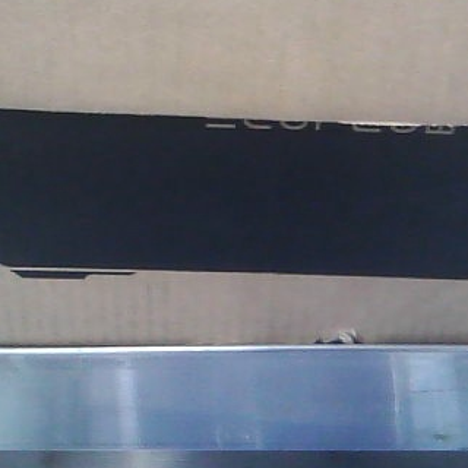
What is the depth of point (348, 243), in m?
0.27
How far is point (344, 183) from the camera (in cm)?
25.3
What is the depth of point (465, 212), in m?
0.26
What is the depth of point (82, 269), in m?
0.27
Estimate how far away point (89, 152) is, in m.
0.25
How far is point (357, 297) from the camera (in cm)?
28.1
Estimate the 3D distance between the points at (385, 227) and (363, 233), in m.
0.008
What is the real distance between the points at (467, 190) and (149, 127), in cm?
11.4
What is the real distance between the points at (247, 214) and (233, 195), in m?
0.01
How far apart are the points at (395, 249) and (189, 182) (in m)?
0.08
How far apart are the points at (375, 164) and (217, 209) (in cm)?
5.8
